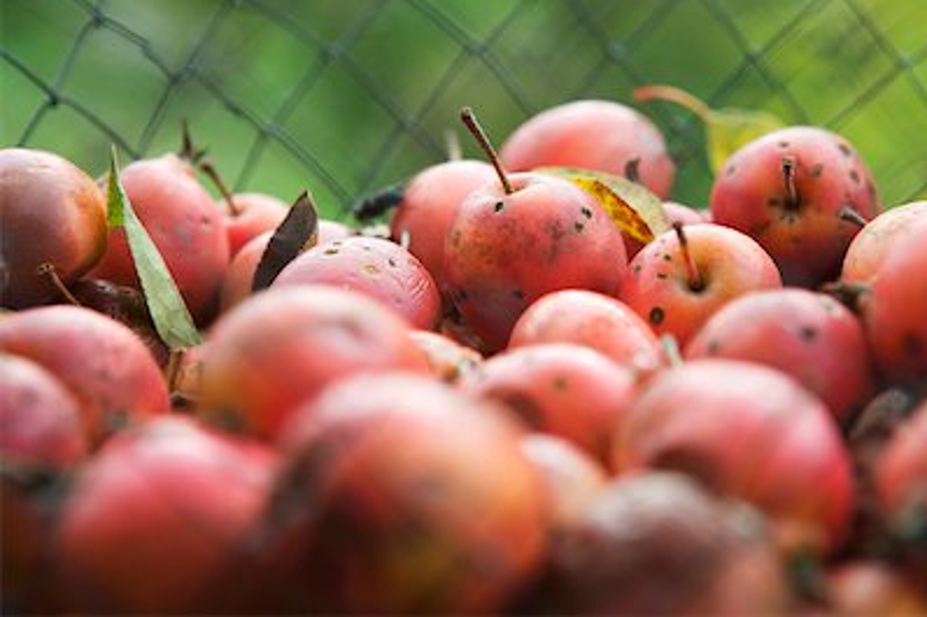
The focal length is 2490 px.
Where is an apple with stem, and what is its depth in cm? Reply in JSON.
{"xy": [525, 245], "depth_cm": 57.0}
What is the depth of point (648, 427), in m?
0.443
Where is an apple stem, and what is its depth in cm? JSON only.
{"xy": [485, 145], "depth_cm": 56.9}
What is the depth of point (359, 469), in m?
0.416
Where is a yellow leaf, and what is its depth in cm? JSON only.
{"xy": [716, 122], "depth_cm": 74.1}
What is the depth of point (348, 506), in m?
0.415
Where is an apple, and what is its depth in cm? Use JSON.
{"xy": [592, 143], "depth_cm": 68.3}
